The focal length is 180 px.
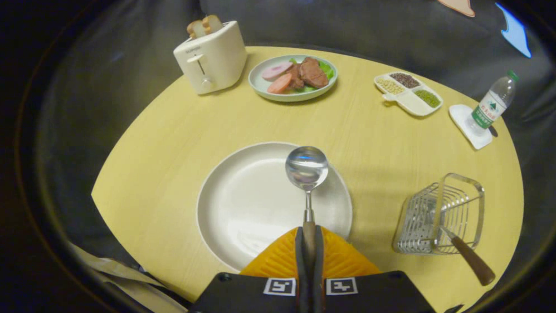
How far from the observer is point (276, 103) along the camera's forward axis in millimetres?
374

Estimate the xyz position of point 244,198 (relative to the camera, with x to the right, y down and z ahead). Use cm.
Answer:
(-5.1, 7.0, 26.0)

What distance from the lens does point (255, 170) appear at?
278 millimetres

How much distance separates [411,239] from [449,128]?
1.051 ft

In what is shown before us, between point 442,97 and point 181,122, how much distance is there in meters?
0.687

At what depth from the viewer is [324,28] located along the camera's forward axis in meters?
0.484

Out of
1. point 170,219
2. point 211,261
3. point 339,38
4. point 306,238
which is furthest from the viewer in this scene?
point 339,38

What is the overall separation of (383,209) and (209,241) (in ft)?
0.825

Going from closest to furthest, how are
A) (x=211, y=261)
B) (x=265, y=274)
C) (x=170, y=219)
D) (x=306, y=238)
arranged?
1. (x=265, y=274)
2. (x=306, y=238)
3. (x=211, y=261)
4. (x=170, y=219)

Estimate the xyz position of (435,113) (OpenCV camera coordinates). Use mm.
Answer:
(362, -121, 297)

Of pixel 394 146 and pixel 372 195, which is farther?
pixel 394 146

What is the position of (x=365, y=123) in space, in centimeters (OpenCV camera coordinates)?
(16.3, -7.2, 31.1)

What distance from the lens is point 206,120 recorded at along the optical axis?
0.381 metres

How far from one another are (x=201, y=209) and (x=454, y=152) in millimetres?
470

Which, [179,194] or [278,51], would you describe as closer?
[179,194]

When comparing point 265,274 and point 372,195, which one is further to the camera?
point 372,195

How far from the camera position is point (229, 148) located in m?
0.326

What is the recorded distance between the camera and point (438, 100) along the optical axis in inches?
11.85

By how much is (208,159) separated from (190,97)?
267 mm

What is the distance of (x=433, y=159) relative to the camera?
24.3 centimetres

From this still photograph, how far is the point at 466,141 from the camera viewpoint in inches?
9.49

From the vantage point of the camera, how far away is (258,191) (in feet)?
0.862

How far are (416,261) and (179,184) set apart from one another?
416 millimetres
